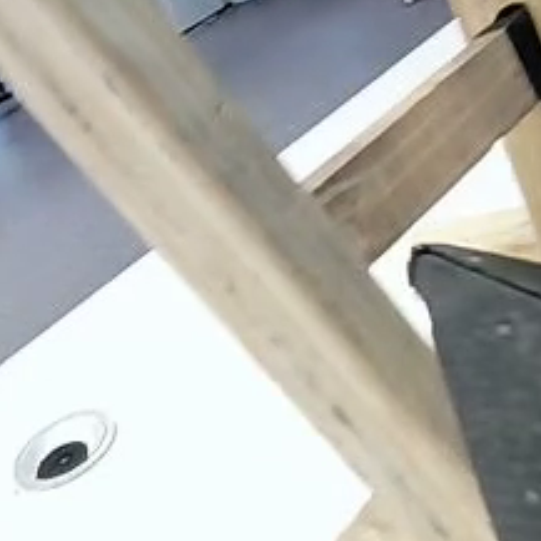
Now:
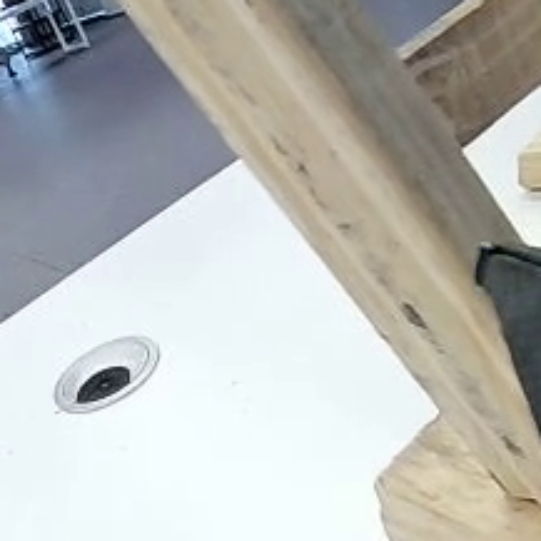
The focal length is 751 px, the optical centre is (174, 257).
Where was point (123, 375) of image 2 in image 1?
[81, 450]
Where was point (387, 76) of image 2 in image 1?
[299, 211]
